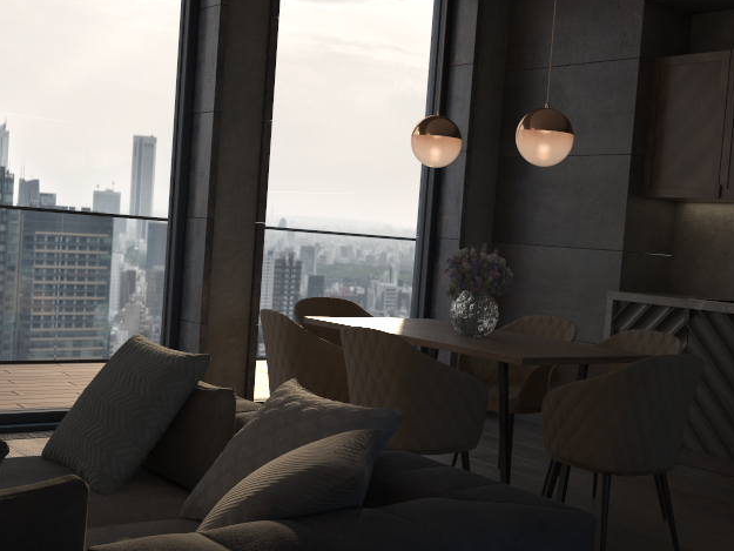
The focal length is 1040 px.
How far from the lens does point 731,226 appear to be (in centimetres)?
629

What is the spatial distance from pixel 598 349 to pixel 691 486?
1.44 m

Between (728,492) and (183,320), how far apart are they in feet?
10.5

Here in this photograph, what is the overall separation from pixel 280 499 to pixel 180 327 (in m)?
4.19

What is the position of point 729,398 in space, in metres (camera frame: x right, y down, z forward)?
(2.01, 0.68, 5.61)

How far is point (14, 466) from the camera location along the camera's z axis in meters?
3.24

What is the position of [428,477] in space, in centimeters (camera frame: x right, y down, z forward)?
(15, 49, 251)

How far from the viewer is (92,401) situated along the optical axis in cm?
326

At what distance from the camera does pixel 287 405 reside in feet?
9.19

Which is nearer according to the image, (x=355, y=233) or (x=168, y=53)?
(x=168, y=53)

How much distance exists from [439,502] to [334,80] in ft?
16.0

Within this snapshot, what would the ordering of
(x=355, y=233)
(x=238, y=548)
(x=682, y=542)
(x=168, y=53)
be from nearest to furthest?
(x=238, y=548), (x=682, y=542), (x=168, y=53), (x=355, y=233)

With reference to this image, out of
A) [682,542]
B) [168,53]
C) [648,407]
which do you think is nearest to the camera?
[648,407]

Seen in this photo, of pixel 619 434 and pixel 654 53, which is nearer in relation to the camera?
pixel 619 434

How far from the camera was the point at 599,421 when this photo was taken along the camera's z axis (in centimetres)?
362

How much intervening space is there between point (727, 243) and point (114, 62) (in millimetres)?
3779

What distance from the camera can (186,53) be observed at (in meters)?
6.12

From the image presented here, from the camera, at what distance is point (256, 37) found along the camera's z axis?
611 cm

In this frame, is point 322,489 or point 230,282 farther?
point 230,282

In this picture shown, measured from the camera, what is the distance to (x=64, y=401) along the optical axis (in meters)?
5.87

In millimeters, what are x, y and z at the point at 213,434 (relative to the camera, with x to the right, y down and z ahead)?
(-446, 464, 3056)

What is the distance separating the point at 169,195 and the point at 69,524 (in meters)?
4.45

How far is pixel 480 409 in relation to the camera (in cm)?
387
